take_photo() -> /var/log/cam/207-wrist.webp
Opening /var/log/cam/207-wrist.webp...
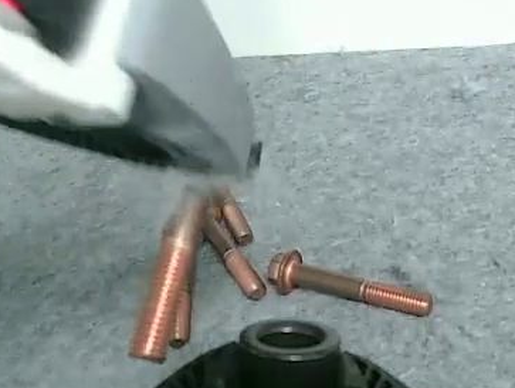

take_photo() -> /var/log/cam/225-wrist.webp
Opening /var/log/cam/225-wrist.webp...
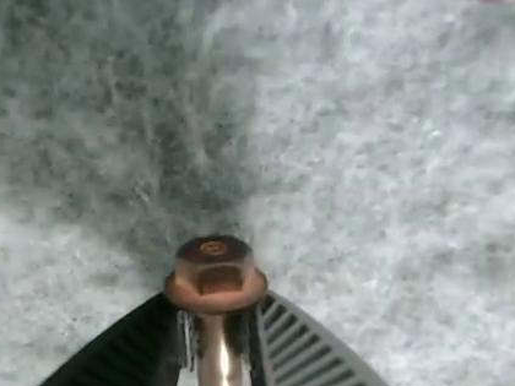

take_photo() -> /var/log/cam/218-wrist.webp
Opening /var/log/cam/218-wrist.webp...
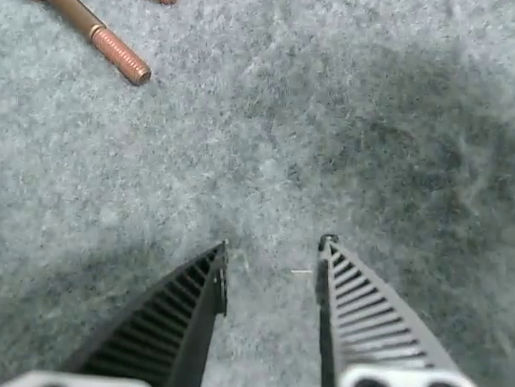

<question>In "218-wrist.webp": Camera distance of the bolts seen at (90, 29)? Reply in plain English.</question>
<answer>The bolts seen at (90, 29) lies at roughly 18.1cm from the camera.</answer>
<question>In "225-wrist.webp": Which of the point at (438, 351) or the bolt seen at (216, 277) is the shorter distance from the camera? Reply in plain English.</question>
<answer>When the point at (438, 351) and the bolt seen at (216, 277) are compared by distance to the camera, the closer is the bolt seen at (216, 277).</answer>
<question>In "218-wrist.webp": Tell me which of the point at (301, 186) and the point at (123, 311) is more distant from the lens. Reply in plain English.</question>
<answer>In terms of distance to the camera, between the point at (301, 186) and the point at (123, 311) the larger belongs to the point at (301, 186).</answer>
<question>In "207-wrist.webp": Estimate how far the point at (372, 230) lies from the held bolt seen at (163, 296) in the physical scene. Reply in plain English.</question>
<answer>The Euclidean distance from the held bolt seen at (163, 296) to the point at (372, 230) measures 17.5cm.</answer>
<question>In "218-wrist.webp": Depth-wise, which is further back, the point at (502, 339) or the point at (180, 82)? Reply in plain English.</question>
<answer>As for the point at (502, 339) and the point at (180, 82), the farther away is the point at (180, 82).</answer>
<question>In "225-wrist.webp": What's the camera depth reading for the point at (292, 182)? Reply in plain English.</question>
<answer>Relative to the camera, the point at (292, 182) sits at a depth of 11.2cm.</answer>
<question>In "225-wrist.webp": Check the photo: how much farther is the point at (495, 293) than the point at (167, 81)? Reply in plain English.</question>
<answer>The front-to-back separation from the point at (167, 81) back to the point at (495, 293) is 2.6cm.</answer>
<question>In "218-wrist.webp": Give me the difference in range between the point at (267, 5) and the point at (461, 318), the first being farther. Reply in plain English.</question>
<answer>Relative to the camera, the point at (267, 5) is deeper than the point at (461, 318) by 3.2cm.</answer>
